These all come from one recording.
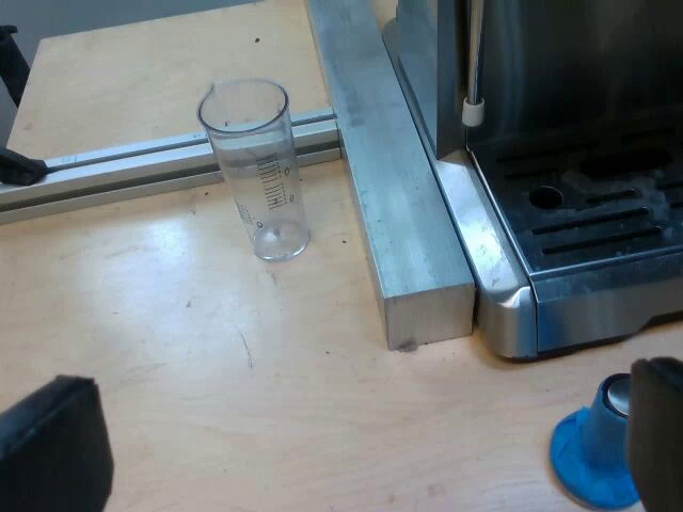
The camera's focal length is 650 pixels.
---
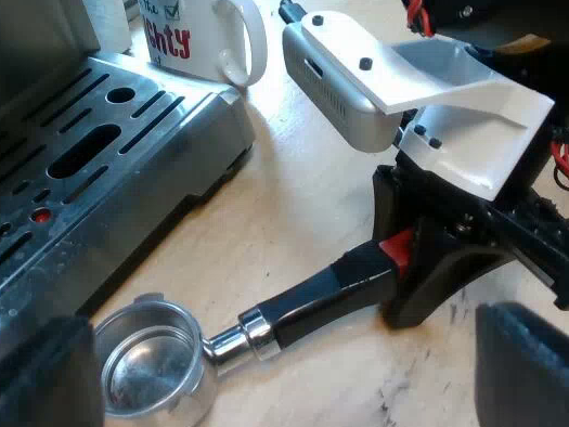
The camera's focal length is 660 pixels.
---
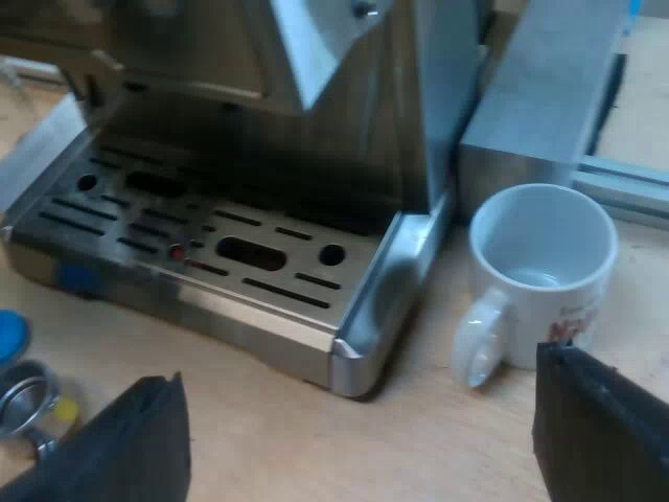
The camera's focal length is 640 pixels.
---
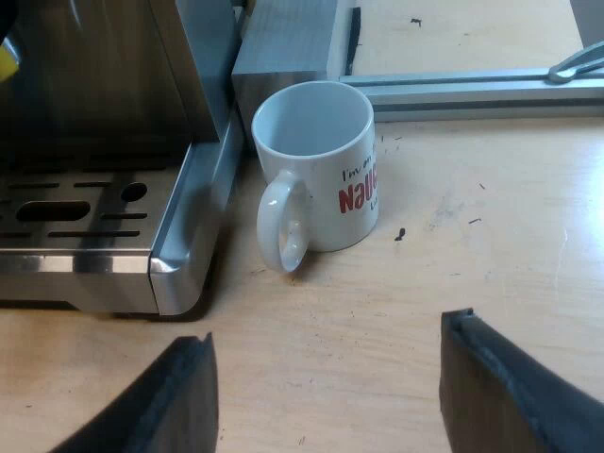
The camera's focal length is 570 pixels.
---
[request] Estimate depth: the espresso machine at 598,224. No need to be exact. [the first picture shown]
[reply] 14 inches
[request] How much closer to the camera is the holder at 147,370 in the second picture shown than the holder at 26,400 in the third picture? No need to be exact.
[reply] 5 inches
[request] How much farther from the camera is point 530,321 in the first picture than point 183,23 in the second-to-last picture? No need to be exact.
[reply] 4 inches
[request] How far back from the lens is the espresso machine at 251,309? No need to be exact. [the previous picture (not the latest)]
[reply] 17 inches
